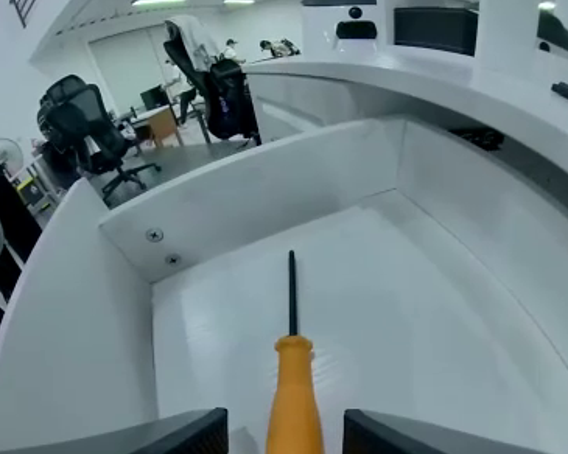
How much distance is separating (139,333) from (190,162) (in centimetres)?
248.6

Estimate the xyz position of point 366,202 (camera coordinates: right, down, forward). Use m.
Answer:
(0.079, -0.025, 0.224)

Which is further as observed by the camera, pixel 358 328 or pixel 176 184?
pixel 176 184

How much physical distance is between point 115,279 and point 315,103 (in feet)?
0.91

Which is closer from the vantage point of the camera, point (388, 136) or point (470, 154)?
point (470, 154)

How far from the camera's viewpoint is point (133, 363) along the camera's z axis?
0.12 m

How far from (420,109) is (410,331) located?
0.718 feet

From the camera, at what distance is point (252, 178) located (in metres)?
0.18

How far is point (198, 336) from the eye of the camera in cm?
14.2

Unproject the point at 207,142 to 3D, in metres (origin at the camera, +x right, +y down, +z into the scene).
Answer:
(-0.873, -1.015, 2.732)

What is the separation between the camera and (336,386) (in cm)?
10.5

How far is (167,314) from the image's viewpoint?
16.1 centimetres

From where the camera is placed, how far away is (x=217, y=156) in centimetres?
231.4

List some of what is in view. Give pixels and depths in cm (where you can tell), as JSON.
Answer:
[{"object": "orange screwdriver", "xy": [293, 422]}, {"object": "white drawer", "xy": [461, 344], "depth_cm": 10.9}]

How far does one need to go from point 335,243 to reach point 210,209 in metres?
0.10

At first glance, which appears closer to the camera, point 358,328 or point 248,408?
point 248,408

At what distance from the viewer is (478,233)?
15.2cm

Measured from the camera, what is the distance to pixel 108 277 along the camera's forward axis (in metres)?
0.14
